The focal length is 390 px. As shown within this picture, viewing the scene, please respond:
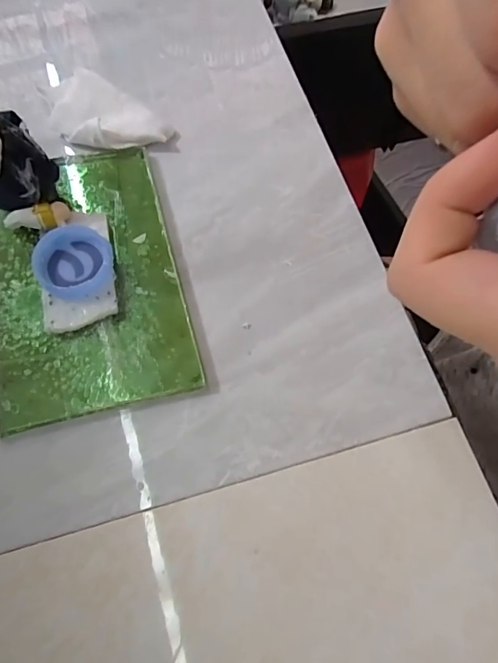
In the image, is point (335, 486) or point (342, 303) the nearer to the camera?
point (335, 486)

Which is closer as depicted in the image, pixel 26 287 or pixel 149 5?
pixel 26 287

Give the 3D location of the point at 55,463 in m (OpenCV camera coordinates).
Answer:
(-0.063, 0.043, 0.117)

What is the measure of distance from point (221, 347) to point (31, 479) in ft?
0.248

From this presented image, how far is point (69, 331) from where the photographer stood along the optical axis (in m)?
0.127

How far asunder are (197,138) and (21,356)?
11.4cm

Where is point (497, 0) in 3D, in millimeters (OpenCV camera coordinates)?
(45, -59, 81)

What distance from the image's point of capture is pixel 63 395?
11.9cm

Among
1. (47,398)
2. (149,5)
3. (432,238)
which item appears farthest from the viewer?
(149,5)

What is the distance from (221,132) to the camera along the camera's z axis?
17.2 cm

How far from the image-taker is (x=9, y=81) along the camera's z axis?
17.4cm

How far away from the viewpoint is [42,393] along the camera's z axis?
0.390 feet

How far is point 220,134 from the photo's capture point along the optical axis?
0.563 feet

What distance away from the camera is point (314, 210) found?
160mm

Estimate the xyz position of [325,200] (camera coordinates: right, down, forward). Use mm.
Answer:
(30, -51, 162)

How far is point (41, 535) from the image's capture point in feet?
0.353

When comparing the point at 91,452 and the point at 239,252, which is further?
the point at 239,252

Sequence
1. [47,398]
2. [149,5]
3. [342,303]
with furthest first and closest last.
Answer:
[149,5]
[342,303]
[47,398]

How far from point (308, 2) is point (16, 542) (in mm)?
536

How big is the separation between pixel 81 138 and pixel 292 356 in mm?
122

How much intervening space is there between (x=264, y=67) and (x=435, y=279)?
14.4cm

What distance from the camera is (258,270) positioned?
0.486ft

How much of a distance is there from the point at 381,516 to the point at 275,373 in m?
0.056
